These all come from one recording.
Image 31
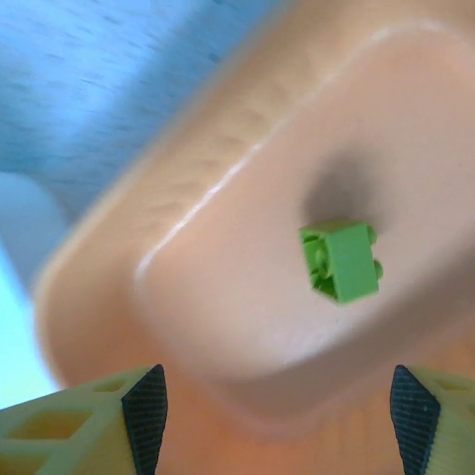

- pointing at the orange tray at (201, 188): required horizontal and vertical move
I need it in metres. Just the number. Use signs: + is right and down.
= -0.038, -0.009
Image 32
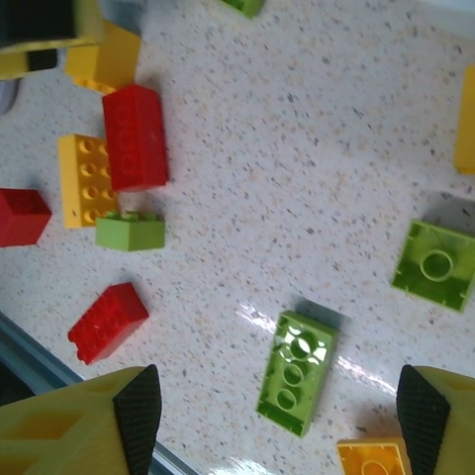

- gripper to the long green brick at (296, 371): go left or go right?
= right
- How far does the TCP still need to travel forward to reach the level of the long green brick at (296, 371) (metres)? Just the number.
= 0.093
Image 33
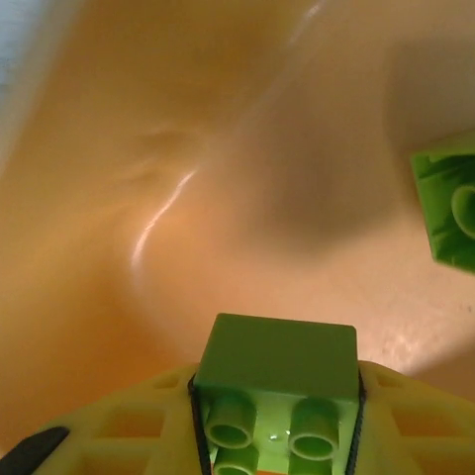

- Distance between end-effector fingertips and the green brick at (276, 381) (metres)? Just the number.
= 0.021
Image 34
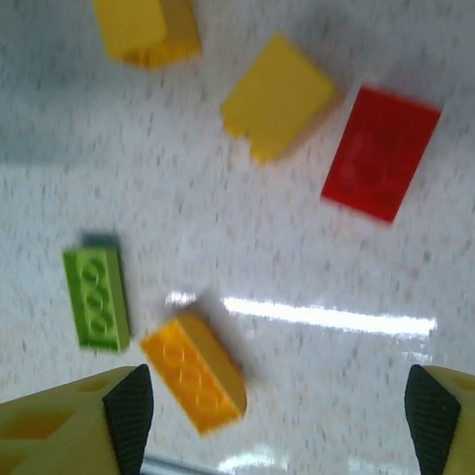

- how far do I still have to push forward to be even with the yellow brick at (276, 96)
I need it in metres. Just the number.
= 0.091
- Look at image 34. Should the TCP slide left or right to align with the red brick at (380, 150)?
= right
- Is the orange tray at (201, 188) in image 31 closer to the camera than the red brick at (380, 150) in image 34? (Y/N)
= N
